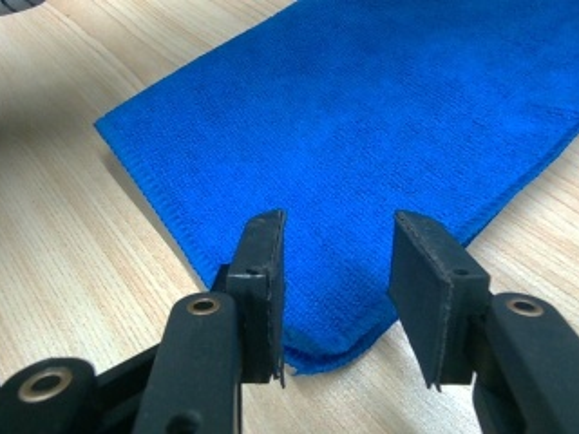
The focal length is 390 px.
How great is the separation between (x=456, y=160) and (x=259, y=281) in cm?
11.2

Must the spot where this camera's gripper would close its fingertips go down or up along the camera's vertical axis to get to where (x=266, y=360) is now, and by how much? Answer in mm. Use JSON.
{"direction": "down", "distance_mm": 21}

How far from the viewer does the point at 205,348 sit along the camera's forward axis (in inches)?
2.33

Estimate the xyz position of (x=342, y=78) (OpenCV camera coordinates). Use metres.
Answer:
(0.025, -0.064, 0.179)

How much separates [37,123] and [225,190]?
0.12 metres

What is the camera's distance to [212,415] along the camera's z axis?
4.8 cm

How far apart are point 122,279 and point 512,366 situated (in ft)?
0.46

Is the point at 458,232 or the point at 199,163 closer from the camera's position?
the point at 458,232

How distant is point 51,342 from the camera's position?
14.7 centimetres

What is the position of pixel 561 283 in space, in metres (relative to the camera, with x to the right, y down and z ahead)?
(0.093, 0.023, 0.130)

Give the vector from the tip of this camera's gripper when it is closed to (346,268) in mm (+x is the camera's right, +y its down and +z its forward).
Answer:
(7, 12, 25)

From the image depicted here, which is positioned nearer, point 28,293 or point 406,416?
point 406,416

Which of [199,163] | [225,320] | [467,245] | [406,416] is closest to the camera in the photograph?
[225,320]

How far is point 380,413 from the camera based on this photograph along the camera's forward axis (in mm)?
119

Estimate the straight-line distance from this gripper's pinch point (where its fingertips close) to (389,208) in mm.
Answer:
43

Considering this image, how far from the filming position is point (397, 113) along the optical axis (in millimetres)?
166

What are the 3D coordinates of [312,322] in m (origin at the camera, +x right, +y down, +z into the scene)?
(0.008, 0.035, 0.131)

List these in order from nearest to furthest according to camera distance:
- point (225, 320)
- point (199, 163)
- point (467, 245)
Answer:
point (225, 320) < point (467, 245) < point (199, 163)

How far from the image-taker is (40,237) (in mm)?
171

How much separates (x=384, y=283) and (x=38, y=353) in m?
0.13

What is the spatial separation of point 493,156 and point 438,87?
41 mm

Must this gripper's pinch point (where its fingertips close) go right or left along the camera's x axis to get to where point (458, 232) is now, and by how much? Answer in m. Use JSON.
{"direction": "right", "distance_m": 0.047}

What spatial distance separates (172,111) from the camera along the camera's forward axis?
0.17 metres

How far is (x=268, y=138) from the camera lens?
16.6 cm

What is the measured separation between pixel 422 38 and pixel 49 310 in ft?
0.66

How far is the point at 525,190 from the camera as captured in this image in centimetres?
14.8
